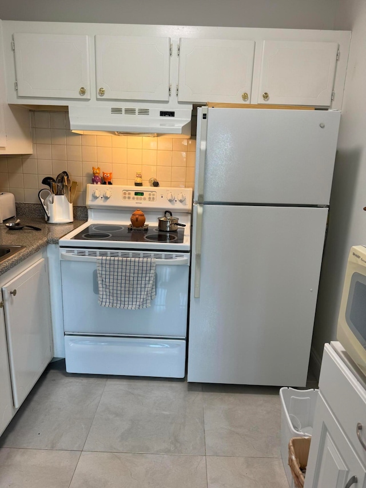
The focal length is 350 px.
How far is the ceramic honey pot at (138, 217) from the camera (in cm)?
236.9
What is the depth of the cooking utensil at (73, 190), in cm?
254.7
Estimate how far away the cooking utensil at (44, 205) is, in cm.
248.6
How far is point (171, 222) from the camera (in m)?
2.29
